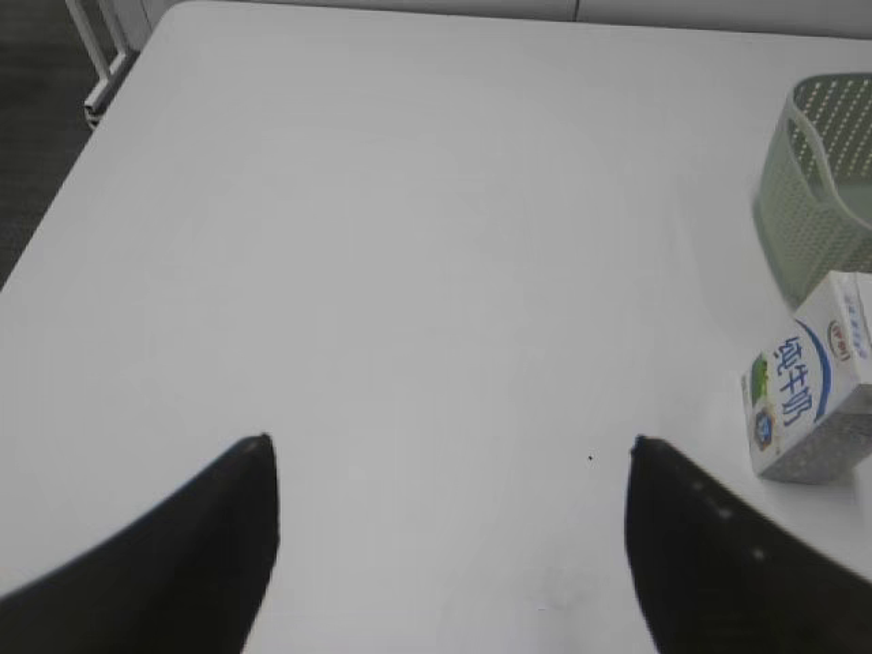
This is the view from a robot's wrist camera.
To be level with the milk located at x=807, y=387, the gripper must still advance 7.8 in.
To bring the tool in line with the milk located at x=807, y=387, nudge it right.
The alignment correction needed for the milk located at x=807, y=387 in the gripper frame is 7.0 in right and 3.2 in down.
